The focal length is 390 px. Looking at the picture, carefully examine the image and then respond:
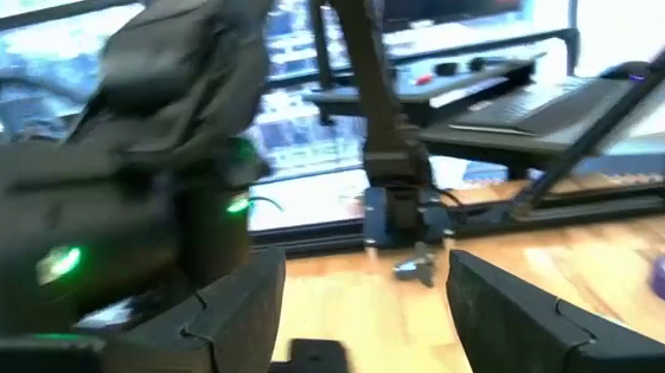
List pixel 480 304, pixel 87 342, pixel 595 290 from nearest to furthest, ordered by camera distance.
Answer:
pixel 87 342 < pixel 480 304 < pixel 595 290

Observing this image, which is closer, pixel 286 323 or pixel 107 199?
pixel 107 199

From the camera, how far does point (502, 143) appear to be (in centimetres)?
70.6

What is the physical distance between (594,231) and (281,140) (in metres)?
2.708

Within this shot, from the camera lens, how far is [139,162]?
0.147 m

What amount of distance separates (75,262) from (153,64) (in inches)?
4.02

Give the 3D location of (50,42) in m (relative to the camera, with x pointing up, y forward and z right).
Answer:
(1.093, 2.879, -2.135)

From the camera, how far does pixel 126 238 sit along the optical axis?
132 mm

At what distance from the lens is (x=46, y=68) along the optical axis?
2.949m

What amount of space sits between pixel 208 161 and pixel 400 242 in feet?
1.309

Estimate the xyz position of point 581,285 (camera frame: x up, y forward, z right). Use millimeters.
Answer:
(-110, 418, 274)

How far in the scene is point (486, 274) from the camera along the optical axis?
87 millimetres

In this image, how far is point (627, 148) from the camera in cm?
64.1

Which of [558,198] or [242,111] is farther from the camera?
[558,198]

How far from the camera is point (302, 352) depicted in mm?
233

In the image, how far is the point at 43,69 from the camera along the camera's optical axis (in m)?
2.953

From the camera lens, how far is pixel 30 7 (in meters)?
2.805

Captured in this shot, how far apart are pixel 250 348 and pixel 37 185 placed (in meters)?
0.096

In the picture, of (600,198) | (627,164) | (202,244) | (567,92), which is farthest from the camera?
(567,92)

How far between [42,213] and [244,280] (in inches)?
3.18

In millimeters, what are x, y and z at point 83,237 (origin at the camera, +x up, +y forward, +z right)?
(-16, 121, -80)

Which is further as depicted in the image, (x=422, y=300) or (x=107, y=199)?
(x=422, y=300)

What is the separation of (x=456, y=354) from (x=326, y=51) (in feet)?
3.184
